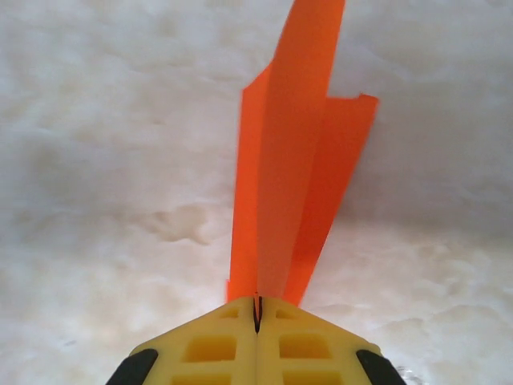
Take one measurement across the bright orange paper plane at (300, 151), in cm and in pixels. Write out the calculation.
Physical span ≈ 7.7 cm
Endpoints: (239, 146), (359, 156)
Span in pixels = sqrt((359 - 239)^2 + (156 - 146)^2) = 120 px
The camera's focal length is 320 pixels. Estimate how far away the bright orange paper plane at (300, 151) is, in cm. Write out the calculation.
Distance from the camera = focal length * physical span / span in pixels = 320 * 7.7 / 120 = 20.5 cm
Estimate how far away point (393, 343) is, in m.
0.174
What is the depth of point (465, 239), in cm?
16.9
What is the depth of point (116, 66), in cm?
24.6
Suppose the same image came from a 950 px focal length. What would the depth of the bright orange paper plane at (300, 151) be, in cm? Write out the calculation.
Distance from the camera = focal length * physical span / span in pixels = 950 * 7.7 / 120 = 61.0 cm
